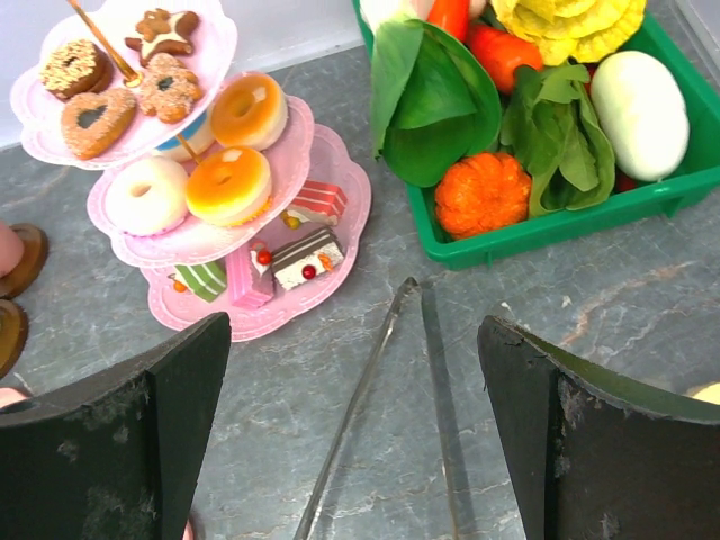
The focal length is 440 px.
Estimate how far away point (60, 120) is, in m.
0.284
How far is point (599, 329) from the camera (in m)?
0.344
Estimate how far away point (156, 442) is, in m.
0.097
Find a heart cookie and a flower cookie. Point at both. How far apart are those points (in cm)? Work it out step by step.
Heart cookie: pixel (93, 120), depth ≈ 26.7 cm
Flower cookie: pixel (171, 90), depth ≈ 26.7 cm
Difference in the image plane ≈ 5.1 cm
Depth difference = 26.7 - 26.7 = 0.0 cm
Straight-line distance = √(difference in the image plane² + depth difference²) = √(5.1² + 0.0²) = 5.1 cm
